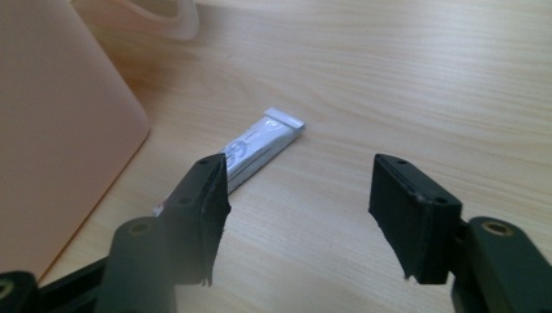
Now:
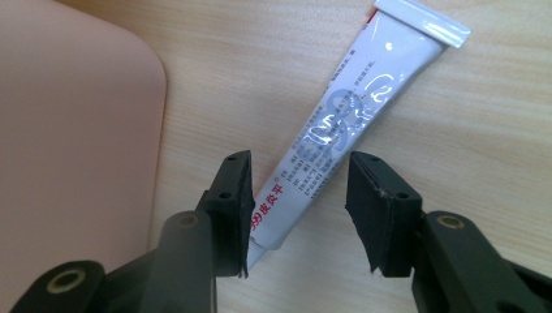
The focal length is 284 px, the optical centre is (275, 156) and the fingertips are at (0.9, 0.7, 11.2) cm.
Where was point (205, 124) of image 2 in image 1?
[158, 162]
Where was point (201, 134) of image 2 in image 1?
[153, 168]
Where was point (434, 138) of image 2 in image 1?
[293, 182]
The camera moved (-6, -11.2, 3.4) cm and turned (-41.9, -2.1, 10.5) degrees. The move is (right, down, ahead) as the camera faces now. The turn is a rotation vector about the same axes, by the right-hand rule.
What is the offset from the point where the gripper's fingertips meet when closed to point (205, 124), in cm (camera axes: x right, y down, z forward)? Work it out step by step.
Same point in image 1: (158, 162)
Lens distortion: small
With the camera's turn undone = (158, 162) rotated by (41.9, 2.1, -10.5) degrees = (121, -53)
Parallax in y = -53 - 124 = -177 px
Pixels from centre = -53 - 156 = -209 px
Depth = (focal length · move down - pixels from centre · move ahead) / parallax = (284 · (-11.2) - (-209) · 3.4) / (-177) = (-3180.8 - (-710.6)) / (-177) = -2470.2 / (-177) = 14.0 cm
Right of the camera = (x - centre x) · depth / focal length = (205 - 275) · 14.0 / 284 = -3.5 cm
Down from the camera = (y - centre y) · depth / focal length = (124 - 156) · 14.0 / 284 = -1.6 cm
Offset = (right, down, depth) - fingertips = (-3.5, -1.6, 14.0) - (0.9, 0.7, 11.2) = (-4.4, -2.3, 2.8) cm
Would the fingertips close on that exact spot? no
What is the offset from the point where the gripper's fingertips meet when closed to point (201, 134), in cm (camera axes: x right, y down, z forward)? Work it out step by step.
Same point in image 1: (153, 168)
Lens distortion: small
With the camera's turn undone = (153, 168) rotated by (41.9, 2.1, -10.5) degrees = (120, -43)
Parallax in y = -43 - 134 = -177 px
Pixels from centre = -43 - 156 = -199 px
Depth = (focal length · move down - pixels from centre · move ahead) / parallax = (284 · (-11.2) - (-199) · 3.4) / (-177) = (-3180.8 - (-676.6)) / (-177) = -2504.2 / (-177) = 14.1 cm
Right of the camera = (x - centre x) · depth / focal length = (201 - 275) · 14.1 / 284 = -3.7 cm
Down from the camera = (y - centre y) · depth / focal length = (134 - 156) · 14.1 / 284 = -1.1 cm
Offset = (right, down, depth) - fingertips = (-3.7, -1.1, 14.1) - (0.9, 0.7, 11.2) = (-4.6, -1.8, 2.9) cm
Would the fingertips close on that exact spot? no
